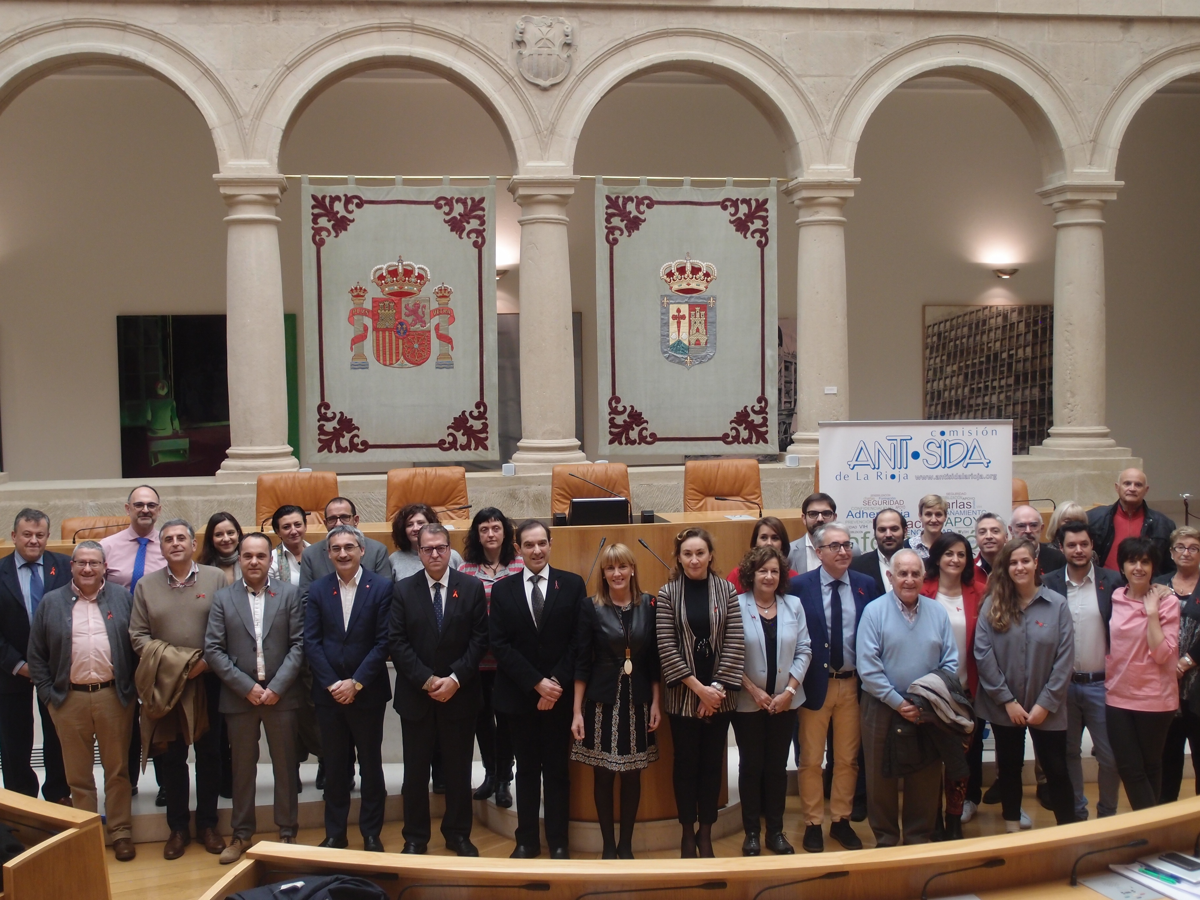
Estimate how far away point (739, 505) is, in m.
8.735
